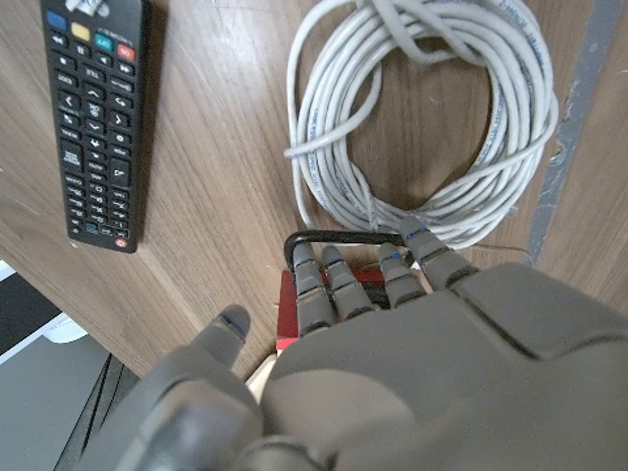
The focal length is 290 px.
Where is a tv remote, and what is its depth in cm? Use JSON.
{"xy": [94, 28], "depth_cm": 14.7}
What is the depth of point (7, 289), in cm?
44.1
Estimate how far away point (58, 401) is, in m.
1.031
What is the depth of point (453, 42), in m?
0.162
